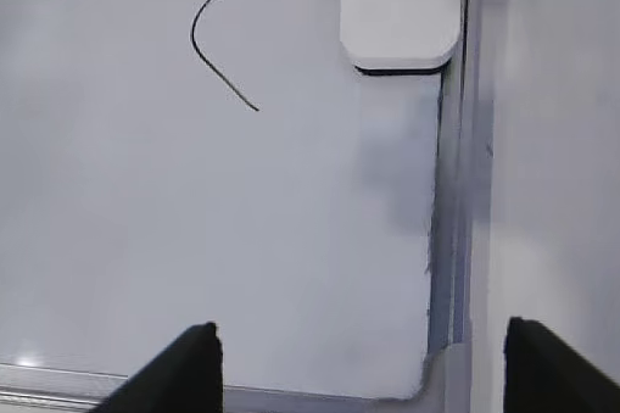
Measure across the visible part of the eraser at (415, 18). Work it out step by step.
Actual size ≈ 6.0 cm
Edges: (340, 18), (459, 18)
Size in pixels = 459 − 340 = 119 px
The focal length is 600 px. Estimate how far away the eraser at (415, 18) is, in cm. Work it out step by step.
Depth = focal length × actual size ÷ size in pixels = 600 × 6.0 ÷ 119 = 30.3 cm
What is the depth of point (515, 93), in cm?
32.6
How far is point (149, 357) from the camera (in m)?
0.288
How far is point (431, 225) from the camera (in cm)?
29.2
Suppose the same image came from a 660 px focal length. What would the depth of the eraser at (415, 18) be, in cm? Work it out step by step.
Depth = focal length × actual size ÷ size in pixels = 660 × 6.0 ÷ 119 = 33.3 cm
